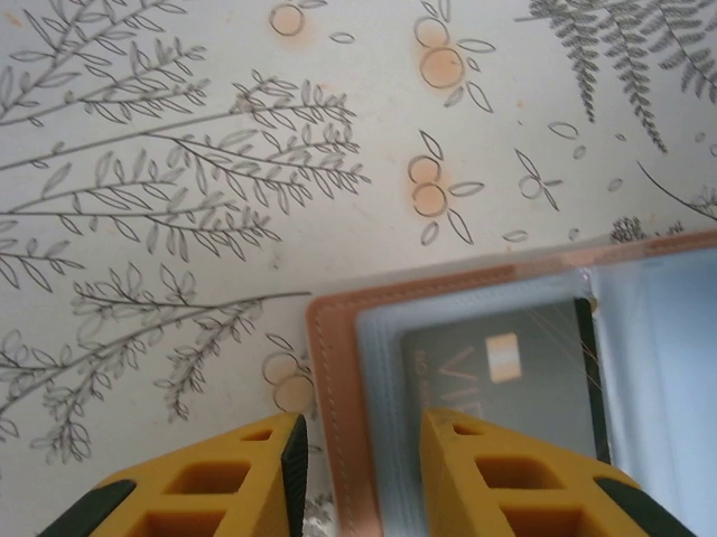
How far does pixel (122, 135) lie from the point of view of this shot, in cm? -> 10.2 cm.
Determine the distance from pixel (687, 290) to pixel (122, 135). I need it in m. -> 0.158 m.
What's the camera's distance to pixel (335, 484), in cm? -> 11.0 cm.
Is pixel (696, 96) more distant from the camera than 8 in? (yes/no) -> No.
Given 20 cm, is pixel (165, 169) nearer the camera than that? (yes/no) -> Yes.
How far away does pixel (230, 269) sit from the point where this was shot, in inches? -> 4.2 in.
